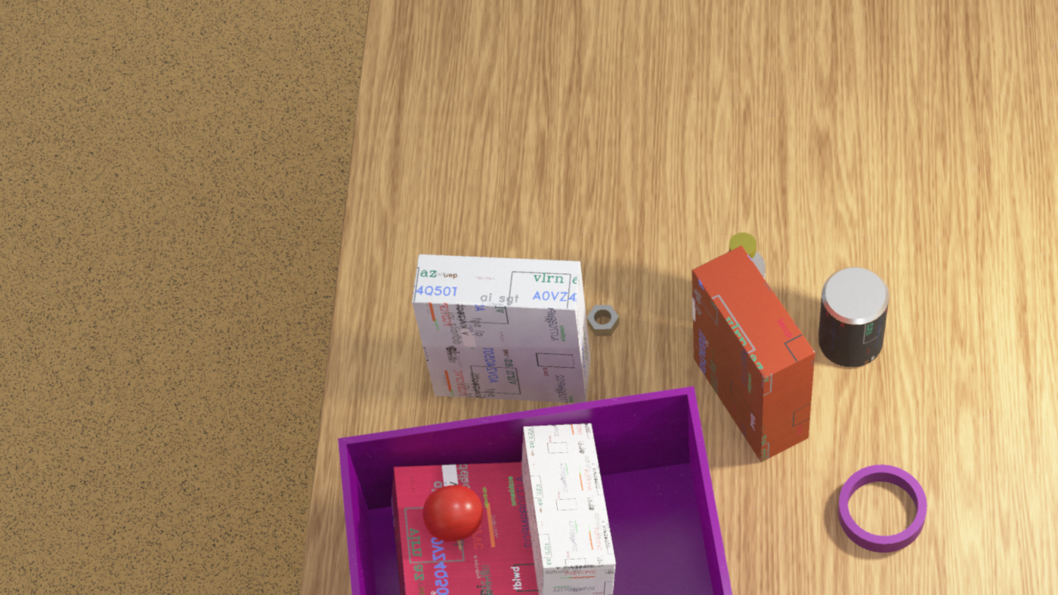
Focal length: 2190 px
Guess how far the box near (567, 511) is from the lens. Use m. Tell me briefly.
Maybe 2.23 meters.
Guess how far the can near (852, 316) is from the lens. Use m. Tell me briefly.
Maybe 2.40 meters.
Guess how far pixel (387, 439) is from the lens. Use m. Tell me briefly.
Maybe 2.31 meters.
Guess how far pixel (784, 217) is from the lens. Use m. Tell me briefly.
Maybe 2.60 meters.
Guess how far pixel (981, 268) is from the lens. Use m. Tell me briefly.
Maybe 2.55 meters.
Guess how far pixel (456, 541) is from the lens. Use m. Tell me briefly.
Maybe 2.29 meters.
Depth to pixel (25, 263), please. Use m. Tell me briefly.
Looks like 3.77 meters.
